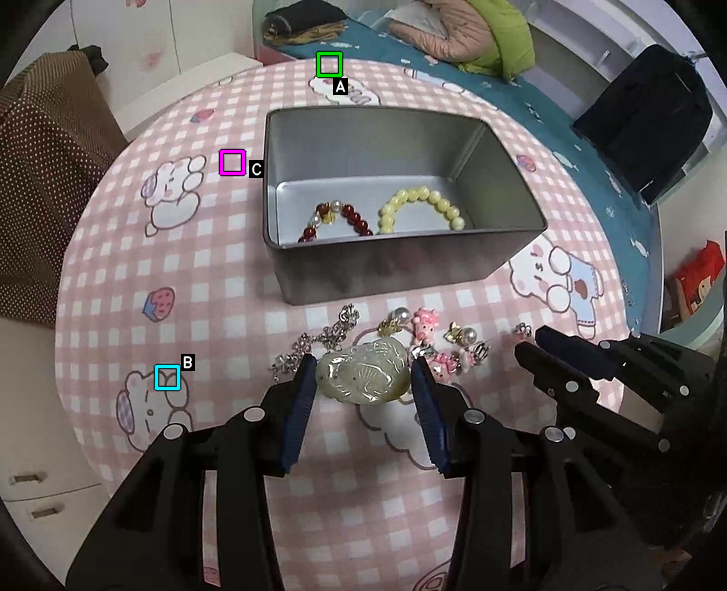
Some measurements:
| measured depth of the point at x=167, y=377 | 13.0 centimetres |
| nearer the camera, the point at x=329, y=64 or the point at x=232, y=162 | The point at x=232, y=162 |
